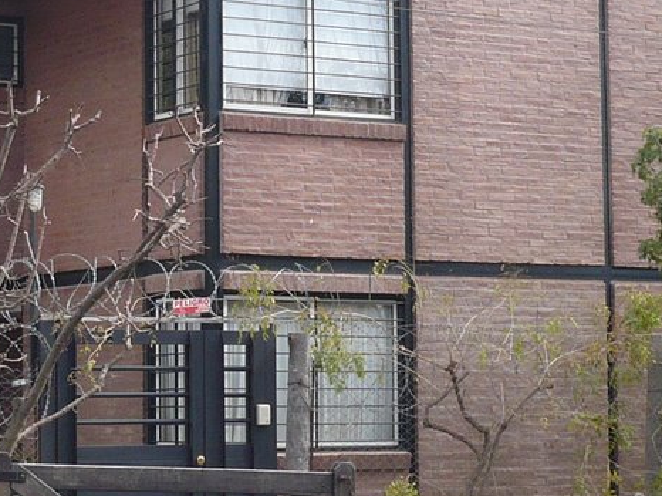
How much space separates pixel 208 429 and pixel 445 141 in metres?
4.78

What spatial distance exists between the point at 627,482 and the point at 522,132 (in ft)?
11.8

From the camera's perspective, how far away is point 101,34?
1826 centimetres

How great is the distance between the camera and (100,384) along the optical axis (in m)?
11.9

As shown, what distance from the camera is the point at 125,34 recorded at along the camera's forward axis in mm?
17831

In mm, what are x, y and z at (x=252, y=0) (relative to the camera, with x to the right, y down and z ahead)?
(-713, -2241, 16715)

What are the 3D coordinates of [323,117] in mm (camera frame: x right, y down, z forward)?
(-71, -1201, 17018)

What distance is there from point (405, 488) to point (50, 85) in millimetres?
6218

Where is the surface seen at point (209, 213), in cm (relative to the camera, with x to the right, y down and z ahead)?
(-107, -30, 1629)

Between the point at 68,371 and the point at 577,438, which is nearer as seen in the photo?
the point at 68,371

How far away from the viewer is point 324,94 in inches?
674

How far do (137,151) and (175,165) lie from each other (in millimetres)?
1101

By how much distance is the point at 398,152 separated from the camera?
1732 cm

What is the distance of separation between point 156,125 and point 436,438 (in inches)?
153

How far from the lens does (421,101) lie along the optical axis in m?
17.5

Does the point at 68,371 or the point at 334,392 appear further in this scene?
the point at 334,392

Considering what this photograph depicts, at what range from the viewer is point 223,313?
53.2ft

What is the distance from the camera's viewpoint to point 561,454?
18.1 m

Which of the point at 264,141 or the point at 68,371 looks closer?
the point at 68,371

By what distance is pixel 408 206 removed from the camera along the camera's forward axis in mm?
17362

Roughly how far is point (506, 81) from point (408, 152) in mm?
1375
